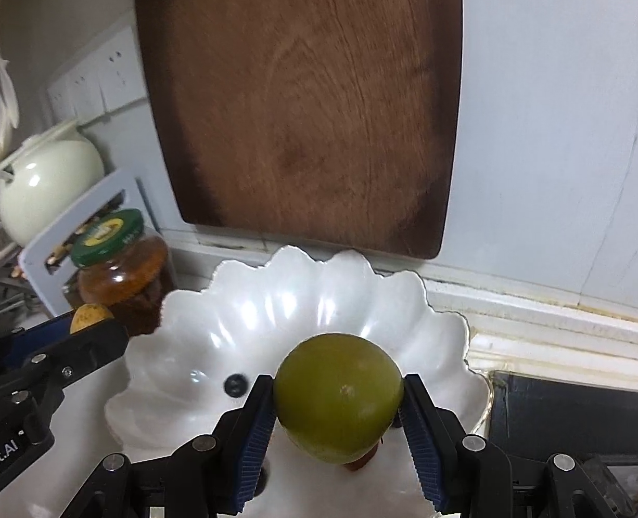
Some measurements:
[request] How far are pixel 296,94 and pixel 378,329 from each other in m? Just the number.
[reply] 0.210
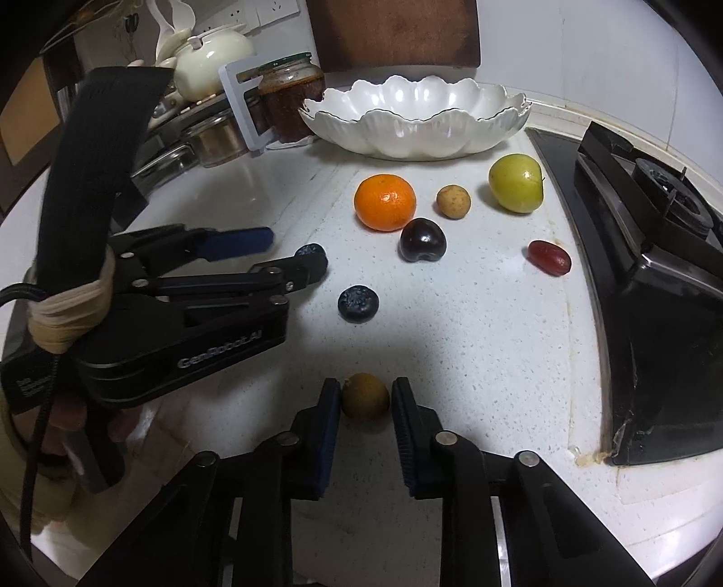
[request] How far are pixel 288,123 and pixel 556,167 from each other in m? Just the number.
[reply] 0.366
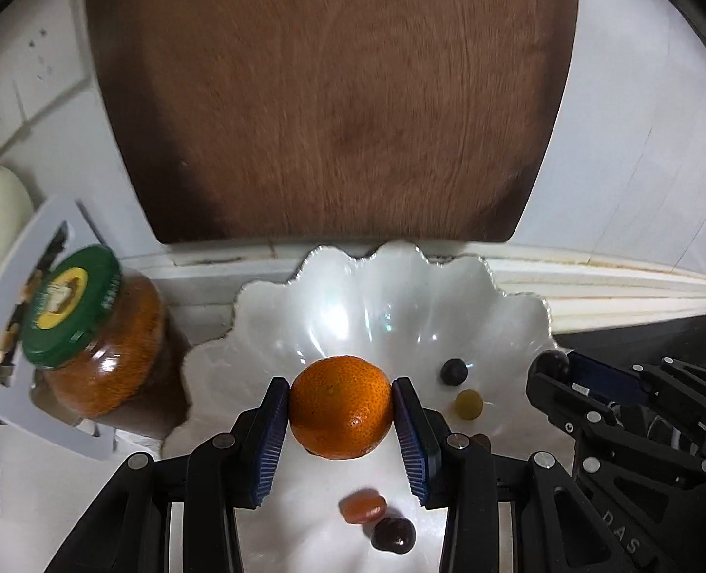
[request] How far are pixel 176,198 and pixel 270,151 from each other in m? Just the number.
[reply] 0.074
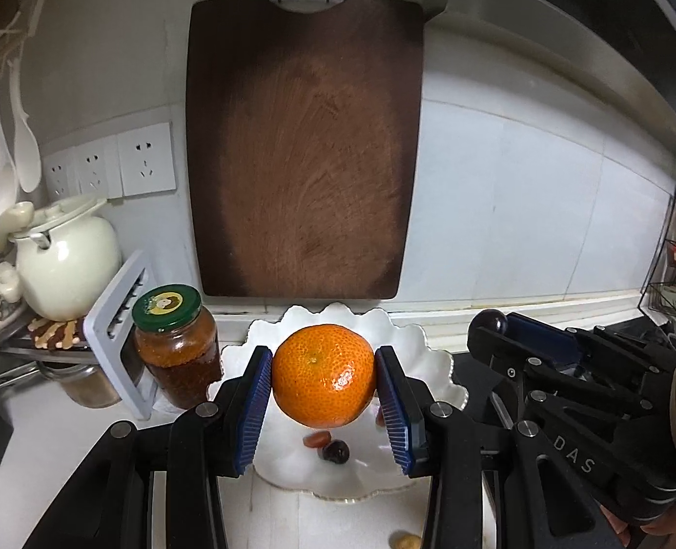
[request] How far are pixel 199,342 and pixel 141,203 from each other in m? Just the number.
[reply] 0.216
